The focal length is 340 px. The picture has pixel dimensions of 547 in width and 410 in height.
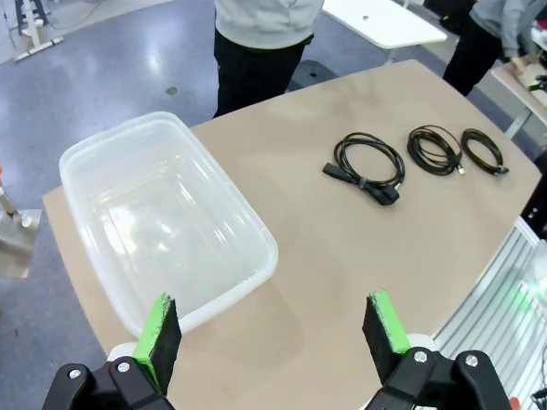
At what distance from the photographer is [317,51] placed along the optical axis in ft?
8.38

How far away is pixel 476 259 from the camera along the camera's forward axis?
1.960 feet

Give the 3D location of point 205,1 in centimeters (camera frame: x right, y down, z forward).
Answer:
(-70.8, -213.6, 304.3)

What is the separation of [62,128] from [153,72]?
2.525ft

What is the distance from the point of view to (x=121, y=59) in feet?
7.37

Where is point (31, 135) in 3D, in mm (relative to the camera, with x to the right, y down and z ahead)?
(-1530, -455, 1720)

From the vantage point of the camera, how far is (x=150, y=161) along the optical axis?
572 millimetres

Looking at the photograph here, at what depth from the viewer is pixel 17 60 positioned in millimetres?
2147

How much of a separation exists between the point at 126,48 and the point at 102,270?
2588 millimetres

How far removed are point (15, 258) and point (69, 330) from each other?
49.1 centimetres

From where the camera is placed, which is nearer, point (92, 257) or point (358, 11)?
point (92, 257)

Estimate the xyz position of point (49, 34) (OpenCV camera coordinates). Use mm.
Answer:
(-2123, -1646, 2424)

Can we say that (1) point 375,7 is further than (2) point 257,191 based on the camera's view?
Yes

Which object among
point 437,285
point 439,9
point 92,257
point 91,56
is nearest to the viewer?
point 92,257

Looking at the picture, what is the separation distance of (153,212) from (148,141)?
0.12 m

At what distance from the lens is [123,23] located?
8.531 feet

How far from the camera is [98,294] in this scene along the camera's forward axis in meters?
0.45

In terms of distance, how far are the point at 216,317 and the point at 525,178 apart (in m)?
0.91

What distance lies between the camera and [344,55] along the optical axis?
2597 mm

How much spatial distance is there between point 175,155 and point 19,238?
4.501ft

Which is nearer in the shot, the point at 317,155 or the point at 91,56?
the point at 317,155

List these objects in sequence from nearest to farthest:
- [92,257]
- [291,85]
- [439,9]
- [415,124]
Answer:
[92,257]
[415,124]
[291,85]
[439,9]

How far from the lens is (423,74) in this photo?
99.2 cm
